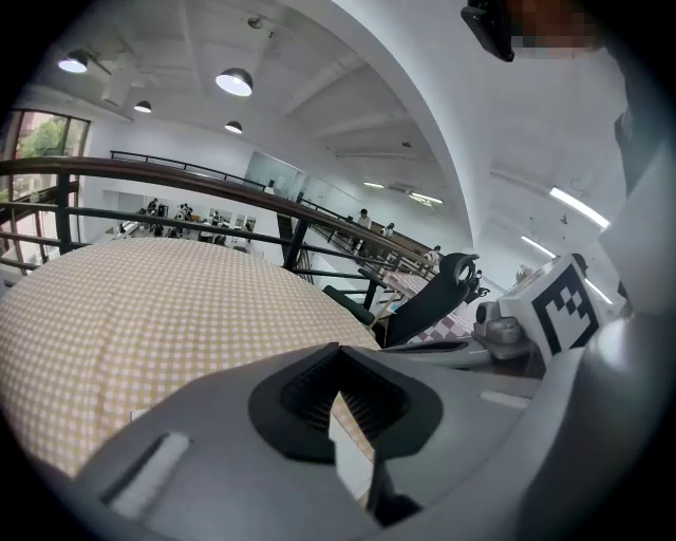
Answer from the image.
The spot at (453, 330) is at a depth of 98 cm.
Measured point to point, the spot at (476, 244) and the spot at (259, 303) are 706 cm apart.
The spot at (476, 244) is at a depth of 480 cm.
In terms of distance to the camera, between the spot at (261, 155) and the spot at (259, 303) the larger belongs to the spot at (261, 155).
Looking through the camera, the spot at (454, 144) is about 133 cm away.
